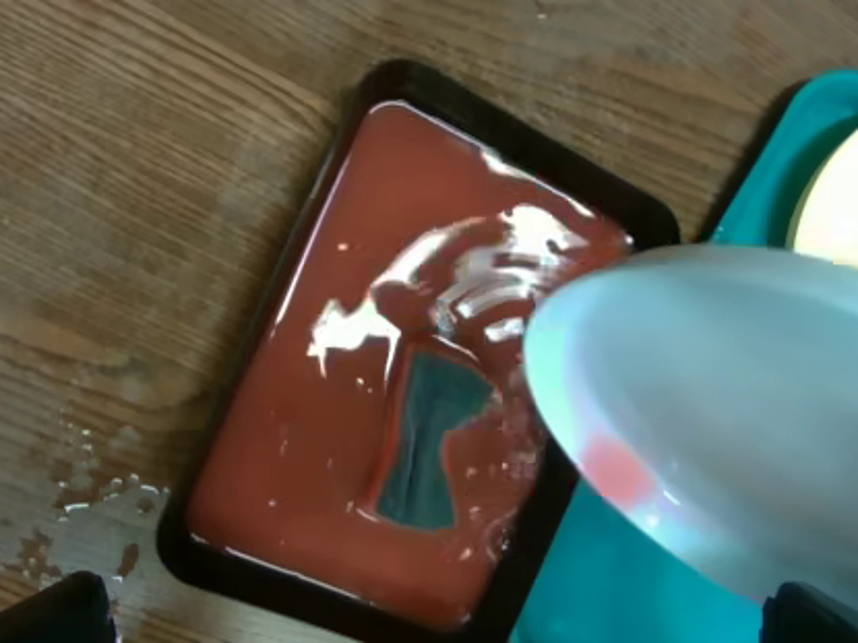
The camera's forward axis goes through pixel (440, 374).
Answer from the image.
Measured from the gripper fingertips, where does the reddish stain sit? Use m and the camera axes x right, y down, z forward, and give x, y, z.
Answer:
(0.069, 0.002, 0.164)
